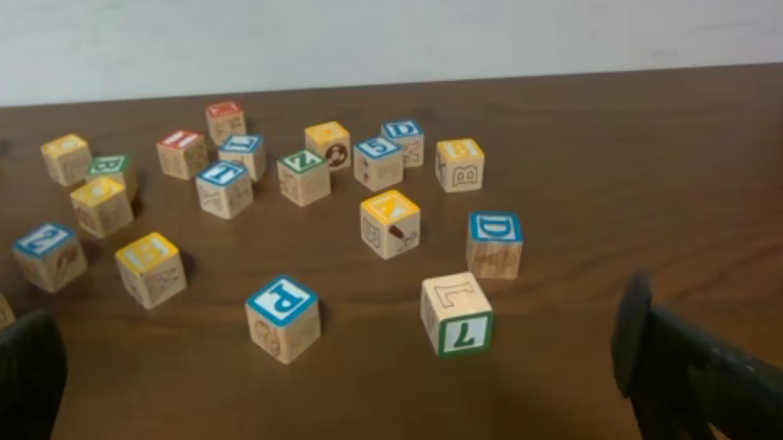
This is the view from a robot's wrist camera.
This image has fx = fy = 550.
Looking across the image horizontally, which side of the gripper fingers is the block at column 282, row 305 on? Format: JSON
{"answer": "left"}

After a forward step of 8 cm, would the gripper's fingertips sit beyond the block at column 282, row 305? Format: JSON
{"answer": false}

